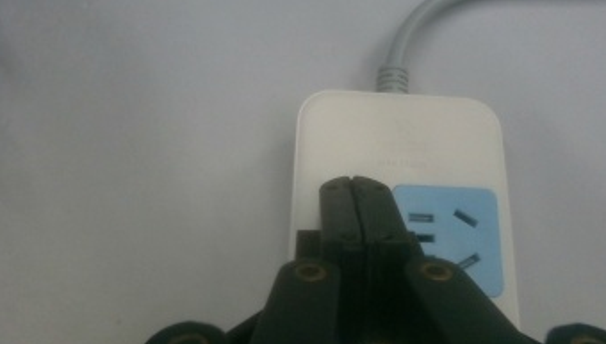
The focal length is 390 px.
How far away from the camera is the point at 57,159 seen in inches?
6.10

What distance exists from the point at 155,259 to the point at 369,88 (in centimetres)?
11.0

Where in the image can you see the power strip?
[403, 202]

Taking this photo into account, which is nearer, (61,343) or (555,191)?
(61,343)

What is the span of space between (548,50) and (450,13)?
48mm

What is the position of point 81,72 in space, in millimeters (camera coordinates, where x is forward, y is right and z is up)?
(166, -93, 42)

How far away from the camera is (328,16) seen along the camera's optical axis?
17.7 cm

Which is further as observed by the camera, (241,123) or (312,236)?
(241,123)

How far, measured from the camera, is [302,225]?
0.118 metres

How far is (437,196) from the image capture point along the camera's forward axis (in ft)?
0.407

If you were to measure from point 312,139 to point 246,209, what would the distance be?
41 millimetres

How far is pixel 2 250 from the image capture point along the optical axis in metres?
0.144

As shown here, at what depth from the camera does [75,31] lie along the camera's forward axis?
0.171 metres

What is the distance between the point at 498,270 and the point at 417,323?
2.66 inches

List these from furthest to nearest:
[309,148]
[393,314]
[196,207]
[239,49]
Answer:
[239,49] > [196,207] > [309,148] > [393,314]

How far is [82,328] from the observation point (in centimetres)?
13.7

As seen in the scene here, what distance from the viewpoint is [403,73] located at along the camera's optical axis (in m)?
0.148

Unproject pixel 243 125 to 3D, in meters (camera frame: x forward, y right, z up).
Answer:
(0.161, -0.024, 0.019)
